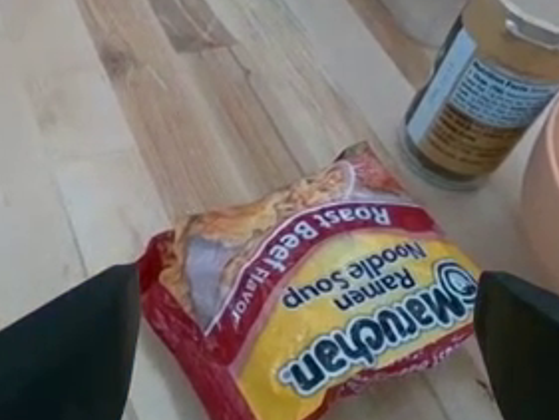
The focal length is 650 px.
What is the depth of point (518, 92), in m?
0.290
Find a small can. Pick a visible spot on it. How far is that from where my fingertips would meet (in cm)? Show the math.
Where the fingertips would meet: pixel (313, 295), depth ~ 10.9 cm
Small can: pixel (532, 24), depth ~ 26.5 cm
Forward = object depth - fingertip depth = 26.5 - 10.9 = 15.6 cm
Right of the fingertips ~ 10.5 cm
Down from the fingertips ~ -8.5 cm
Total distance = sqrt(forward**2 + right**2 + down**2) = sqrt(15.6**2 + 10.5**2 + (-8.5)**2) = 20.6 cm
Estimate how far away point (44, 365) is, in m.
0.070
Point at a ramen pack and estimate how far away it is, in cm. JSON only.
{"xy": [311, 283], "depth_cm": 23.7}
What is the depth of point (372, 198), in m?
0.276
